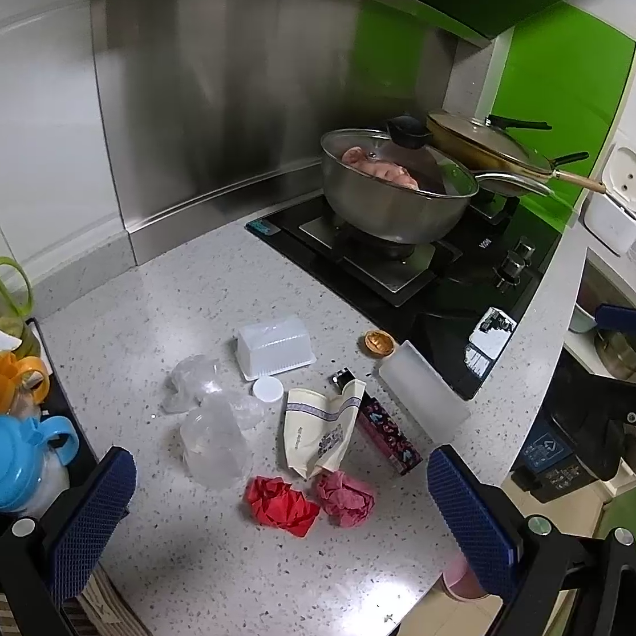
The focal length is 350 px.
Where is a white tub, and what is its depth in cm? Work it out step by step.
Pixel: (276, 345)
Edge pixels: (267, 322), (279, 373)
Size in the image = sqrt((279 - 267)**2 + (373 - 322)**2) = 52 px
Actual size ~ 5.4 cm
Depth = focal length * actual size / size in the image = 350 * 5.4 / 52 = 36.3 cm
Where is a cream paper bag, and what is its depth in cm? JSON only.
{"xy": [319, 430], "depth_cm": 33.4}
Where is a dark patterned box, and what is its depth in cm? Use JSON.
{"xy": [384, 434], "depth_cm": 32.5}
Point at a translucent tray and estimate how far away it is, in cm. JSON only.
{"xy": [423, 398], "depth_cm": 36.6}
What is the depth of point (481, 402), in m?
0.376
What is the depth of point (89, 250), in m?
0.405
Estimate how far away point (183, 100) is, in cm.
34.9
